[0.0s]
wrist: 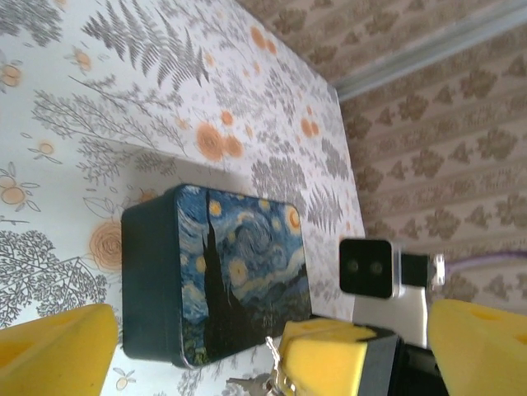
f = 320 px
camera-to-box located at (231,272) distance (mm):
255
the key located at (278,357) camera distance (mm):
148
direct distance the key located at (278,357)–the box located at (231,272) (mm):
113
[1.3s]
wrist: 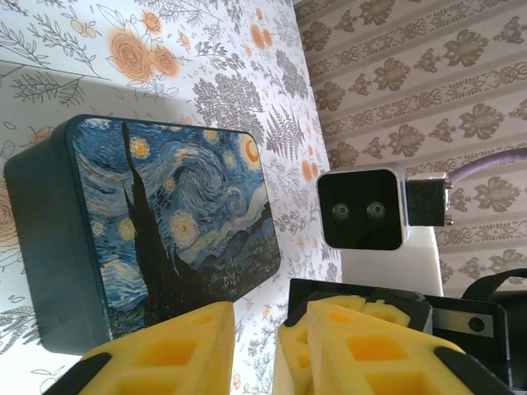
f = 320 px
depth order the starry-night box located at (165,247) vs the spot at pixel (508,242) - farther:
spot at pixel (508,242)
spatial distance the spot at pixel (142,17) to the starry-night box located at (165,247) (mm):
242
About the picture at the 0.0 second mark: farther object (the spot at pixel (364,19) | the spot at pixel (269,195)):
spot at pixel (364,19)
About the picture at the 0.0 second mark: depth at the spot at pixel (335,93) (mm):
816
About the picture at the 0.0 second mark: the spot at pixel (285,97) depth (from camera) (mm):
576
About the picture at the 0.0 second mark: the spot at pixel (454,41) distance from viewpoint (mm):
703
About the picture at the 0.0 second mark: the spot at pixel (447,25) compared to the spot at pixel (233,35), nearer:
spot at pixel (233,35)
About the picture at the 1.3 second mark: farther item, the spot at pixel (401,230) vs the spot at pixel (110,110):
spot at pixel (110,110)
